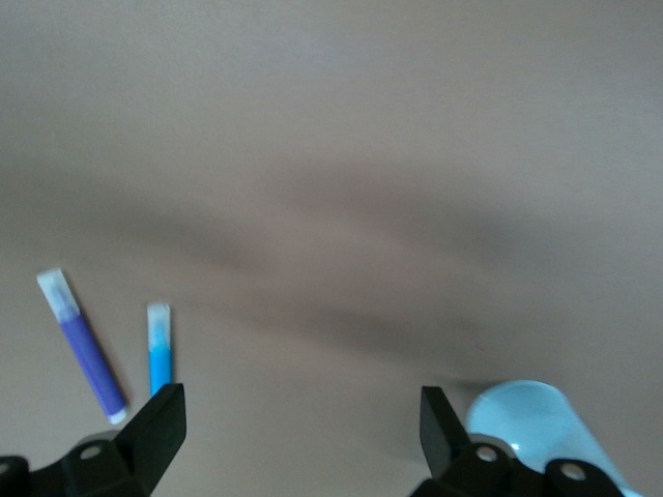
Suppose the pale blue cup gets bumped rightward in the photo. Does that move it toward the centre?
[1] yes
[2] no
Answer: 2
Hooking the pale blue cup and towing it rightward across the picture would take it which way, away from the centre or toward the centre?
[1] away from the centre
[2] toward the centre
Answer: 1
